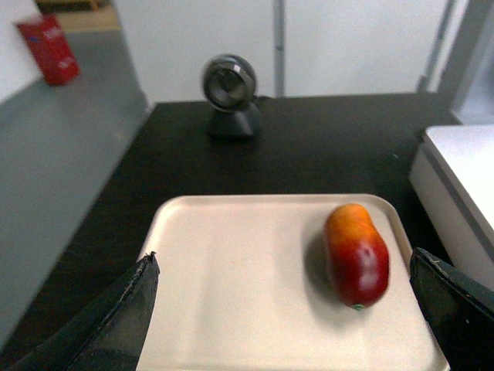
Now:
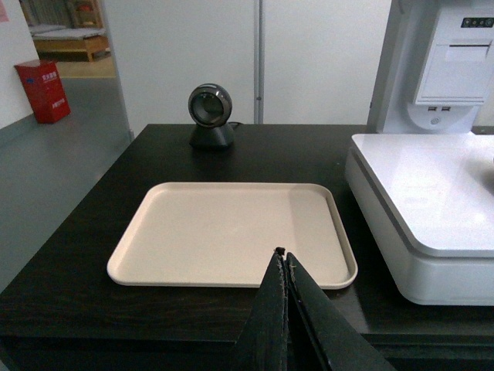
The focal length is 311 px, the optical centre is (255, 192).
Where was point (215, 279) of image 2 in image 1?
[252, 357]
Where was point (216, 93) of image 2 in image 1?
[237, 70]
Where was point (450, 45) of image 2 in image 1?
out of view
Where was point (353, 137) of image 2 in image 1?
[429, 132]
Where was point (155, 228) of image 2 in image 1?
[170, 268]
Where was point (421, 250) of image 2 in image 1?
out of view
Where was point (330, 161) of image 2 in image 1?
[385, 154]
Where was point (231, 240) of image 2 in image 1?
[268, 289]
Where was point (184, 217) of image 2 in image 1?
[205, 250]
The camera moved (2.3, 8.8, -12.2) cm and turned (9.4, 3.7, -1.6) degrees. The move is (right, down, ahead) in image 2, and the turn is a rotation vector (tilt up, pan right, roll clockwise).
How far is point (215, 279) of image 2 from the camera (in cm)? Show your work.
In image 1: (252, 357)
Lens distortion: small
Without the rotation = (252, 357) rotated by (-9.4, -3.7, 1.6) degrees = (224, 430)
Shift in y = 430 - 279 = 151 px
Pixels from centre = 430 - 192 = 238 px
Depth = (focal length × move down - pixels from centre × move ahead) / shift = (311 × 8.8 - 238 × (-12.2)) / 151 = (2736.8 - (-2903.6)) / 151 = 5640.4 / 151 = 37.4 cm
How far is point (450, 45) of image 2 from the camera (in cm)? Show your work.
In image 1: out of view, so can't triangulate
Depth ≈ 48.4 cm
